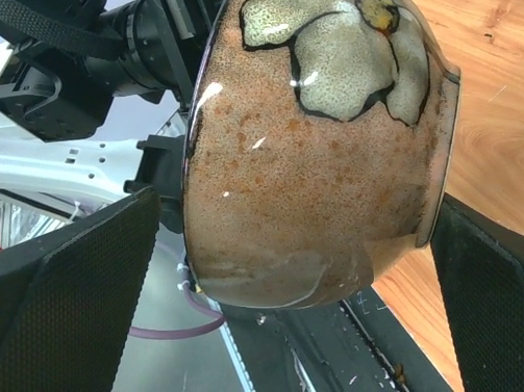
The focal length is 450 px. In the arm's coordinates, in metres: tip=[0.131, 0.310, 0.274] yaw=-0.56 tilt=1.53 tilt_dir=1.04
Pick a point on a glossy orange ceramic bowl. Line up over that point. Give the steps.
Glossy orange ceramic bowl: pixel (324, 110)
Spot straight below the gripper: (517, 348)
Gap right in the image ≈ 0.038 m (measured parallel to the ground, though from here the point appears left of the landing spot)
Gap up in the image ≈ -0.007 m (measured parallel to the ground, though from here the point appears above the landing spot)
Image right, in the arm's axes = (cos(yaw), sin(yaw)) = (cos(-0.56), sin(-0.56)) = (0.847, -0.531)
Image up, in the arm's axes = (-sin(yaw), cos(yaw)) = (0.531, 0.847)
Move = gap right × image right + gap up × image up = 0.038 × (0.847, -0.531) + (-0.007) × (0.531, 0.847) = (0.028, -0.026) m
Goal = tip + move = (0.131, 0.310) + (0.028, -0.026) = (0.159, 0.284) m
Distance to move = √(0.028² + (-0.026)²) = 0.038 m
Lined up before moving (within 0.02 m)? 0.038 ≥ 0.02, so no
